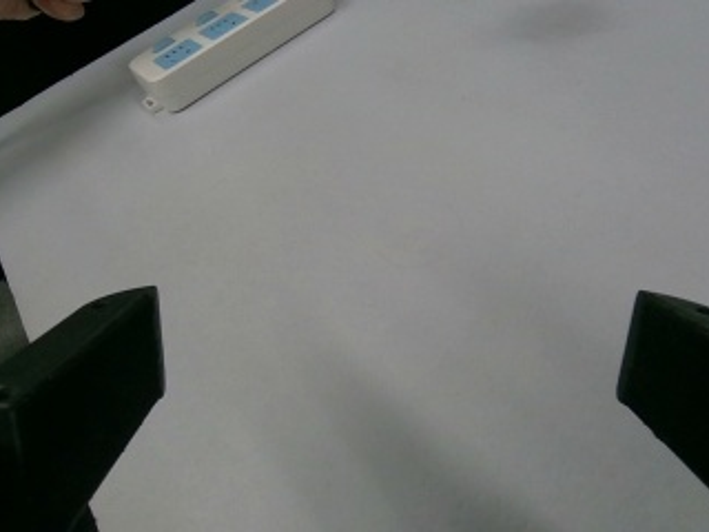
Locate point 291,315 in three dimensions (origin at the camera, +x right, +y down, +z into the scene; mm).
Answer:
(-27, 21, 203)

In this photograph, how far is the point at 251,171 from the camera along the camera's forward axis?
11.04 inches

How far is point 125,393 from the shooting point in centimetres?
8.1

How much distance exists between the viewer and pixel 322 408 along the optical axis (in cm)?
17.2

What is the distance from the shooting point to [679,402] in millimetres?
79

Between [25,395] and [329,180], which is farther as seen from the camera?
[329,180]

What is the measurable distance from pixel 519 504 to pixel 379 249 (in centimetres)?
11.2

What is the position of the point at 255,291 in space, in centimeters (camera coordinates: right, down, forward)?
(-4.5, 1.2, 21.8)

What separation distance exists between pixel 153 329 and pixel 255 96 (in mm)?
282

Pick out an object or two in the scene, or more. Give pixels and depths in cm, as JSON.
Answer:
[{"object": "power strip", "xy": [233, 38], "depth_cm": 35.4}]

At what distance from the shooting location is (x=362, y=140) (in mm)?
266

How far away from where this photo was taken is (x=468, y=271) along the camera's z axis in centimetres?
19.0

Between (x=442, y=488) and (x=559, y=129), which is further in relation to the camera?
(x=559, y=129)

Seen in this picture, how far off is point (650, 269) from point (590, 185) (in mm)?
46

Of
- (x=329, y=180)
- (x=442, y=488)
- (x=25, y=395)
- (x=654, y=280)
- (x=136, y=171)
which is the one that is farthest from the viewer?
(x=136, y=171)

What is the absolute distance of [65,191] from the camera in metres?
0.335

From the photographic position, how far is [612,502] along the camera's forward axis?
0.422ft

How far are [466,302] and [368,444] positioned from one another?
62 millimetres
